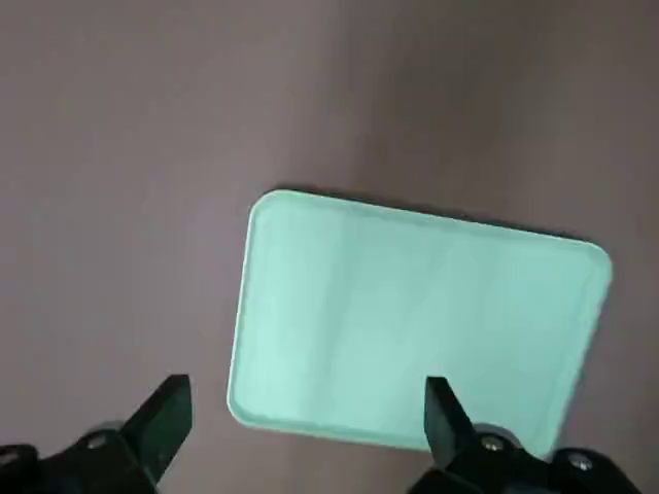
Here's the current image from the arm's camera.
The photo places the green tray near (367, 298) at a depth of forty-three centimetres.
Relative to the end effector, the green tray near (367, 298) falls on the right.
